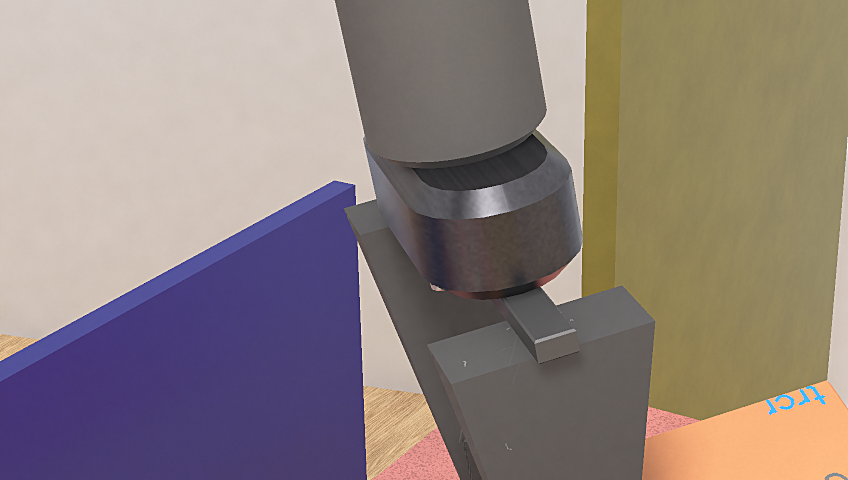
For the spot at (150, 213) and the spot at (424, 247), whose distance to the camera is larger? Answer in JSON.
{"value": "spot at (150, 213)"}
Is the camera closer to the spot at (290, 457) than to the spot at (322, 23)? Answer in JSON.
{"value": true}
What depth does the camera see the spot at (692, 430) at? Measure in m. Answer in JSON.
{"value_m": 0.45}
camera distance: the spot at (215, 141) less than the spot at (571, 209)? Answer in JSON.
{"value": false}
